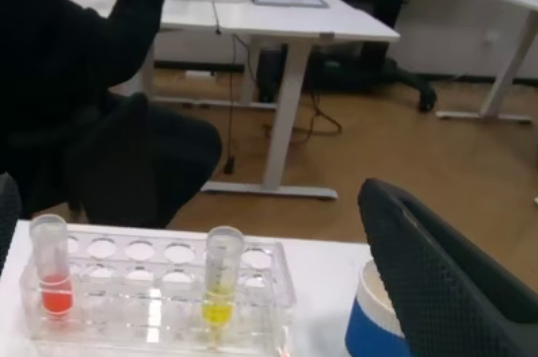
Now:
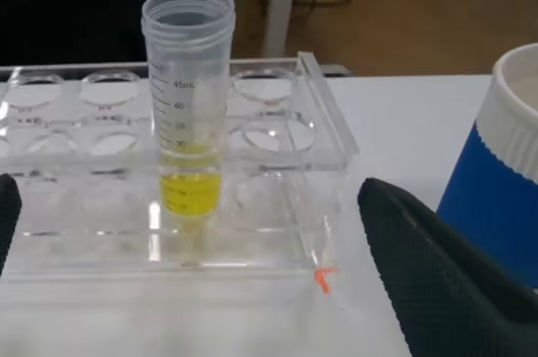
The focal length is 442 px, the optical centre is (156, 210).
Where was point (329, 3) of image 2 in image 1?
[324, 132]
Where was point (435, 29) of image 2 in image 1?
[413, 163]
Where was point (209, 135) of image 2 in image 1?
[230, 287]
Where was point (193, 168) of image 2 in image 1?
[220, 301]
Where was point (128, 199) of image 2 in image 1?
[179, 309]
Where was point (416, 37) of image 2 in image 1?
[397, 169]
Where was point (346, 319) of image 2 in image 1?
out of view
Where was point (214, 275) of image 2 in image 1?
[226, 356]
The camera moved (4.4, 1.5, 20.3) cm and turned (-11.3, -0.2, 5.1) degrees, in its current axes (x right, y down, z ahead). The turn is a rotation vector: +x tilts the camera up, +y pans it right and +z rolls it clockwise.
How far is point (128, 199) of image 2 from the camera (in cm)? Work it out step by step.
Same point in image 1: (179, 309)
Lens distortion: small
Corrected for the turn = (179, 309) rotated by (11.3, 0.2, -5.1) degrees = (185, 218)
Disparity in x = 185 - 128 = 57 px
Pixels from centre = 185 - 156 = 29 px
Depth = (focal length × move right - pixels from centre × move ahead) / disparity = (442 × 4.4 - 29 × 20.3) / 57 = (1944.8 - 588.7) / 57 = 1356.1 / 57 = 23.8 cm
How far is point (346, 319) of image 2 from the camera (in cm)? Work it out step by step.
Same point in image 1: out of view, so can't triangulate
Depth ≈ 19.7 cm
